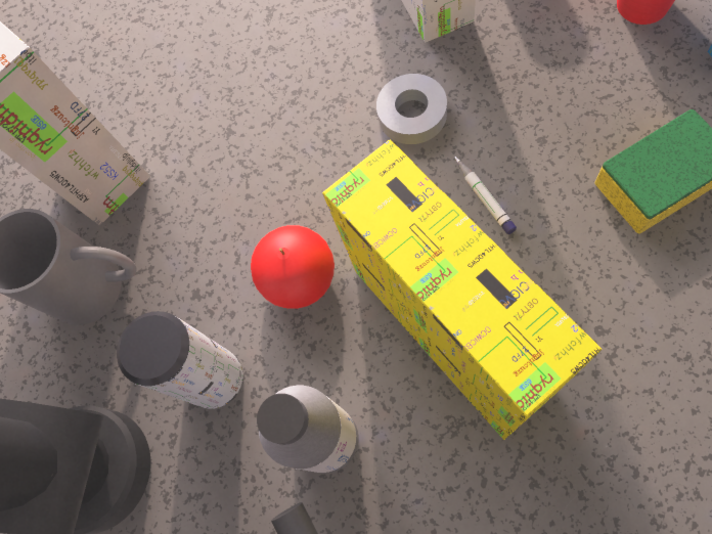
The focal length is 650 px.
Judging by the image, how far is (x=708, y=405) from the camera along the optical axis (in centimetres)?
51.3

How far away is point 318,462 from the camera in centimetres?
44.1

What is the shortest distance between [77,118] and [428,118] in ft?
1.017

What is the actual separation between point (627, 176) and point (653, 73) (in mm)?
142

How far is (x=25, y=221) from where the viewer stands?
552mm

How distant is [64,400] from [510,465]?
39.5 cm

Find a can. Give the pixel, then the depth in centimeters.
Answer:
[178, 361], 44.5 centimeters

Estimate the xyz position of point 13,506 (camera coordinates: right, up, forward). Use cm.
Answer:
(-22.5, -15.8, 43.0)

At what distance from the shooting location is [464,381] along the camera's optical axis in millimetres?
479

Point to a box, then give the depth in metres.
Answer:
(36, 117), 0.506 metres

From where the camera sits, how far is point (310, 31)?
68.8 centimetres

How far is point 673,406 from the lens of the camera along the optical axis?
0.516 meters

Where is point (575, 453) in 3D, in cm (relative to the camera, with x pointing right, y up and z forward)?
(17.4, -14.8, 51.5)

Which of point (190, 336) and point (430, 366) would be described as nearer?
point (190, 336)

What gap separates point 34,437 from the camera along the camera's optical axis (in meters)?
0.433

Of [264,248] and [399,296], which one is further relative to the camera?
[264,248]

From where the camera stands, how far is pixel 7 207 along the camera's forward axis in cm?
66.5

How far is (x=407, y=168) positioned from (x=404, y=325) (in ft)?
0.566

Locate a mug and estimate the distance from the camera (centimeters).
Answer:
(67, 277), 53.7 centimeters

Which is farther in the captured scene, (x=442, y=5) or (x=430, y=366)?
(x=442, y=5)

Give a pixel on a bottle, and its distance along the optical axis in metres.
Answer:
(306, 430), 0.411 metres
